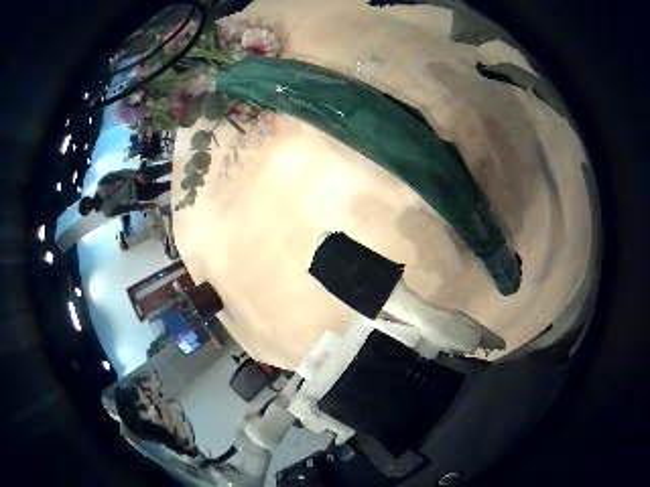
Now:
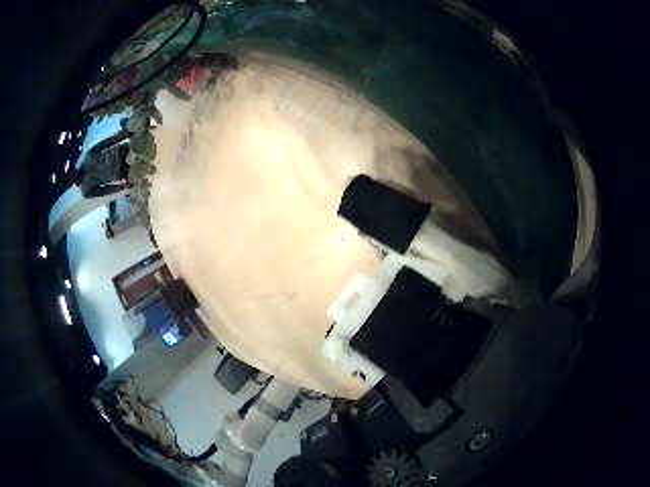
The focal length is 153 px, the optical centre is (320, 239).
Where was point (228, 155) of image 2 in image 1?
[275, 174]
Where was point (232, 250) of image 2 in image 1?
[274, 242]
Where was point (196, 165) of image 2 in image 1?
[242, 180]
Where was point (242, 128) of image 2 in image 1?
[287, 158]
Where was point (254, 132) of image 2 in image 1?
[296, 161]
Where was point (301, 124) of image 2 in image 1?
[327, 158]
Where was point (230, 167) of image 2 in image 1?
[277, 182]
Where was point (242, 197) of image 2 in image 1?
[287, 203]
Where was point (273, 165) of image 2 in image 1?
[310, 182]
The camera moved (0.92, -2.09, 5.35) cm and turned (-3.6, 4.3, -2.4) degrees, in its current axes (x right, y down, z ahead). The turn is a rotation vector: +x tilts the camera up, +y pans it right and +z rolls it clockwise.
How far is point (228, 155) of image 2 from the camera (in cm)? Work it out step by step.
In image 1: (275, 174)
Lens distortion: too large to triangulate
Estimated depth ≈ 8.8 cm
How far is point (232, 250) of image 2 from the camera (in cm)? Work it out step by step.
In image 1: (274, 242)
Lens distortion: too large to triangulate
Estimated depth ≈ 13.0 cm
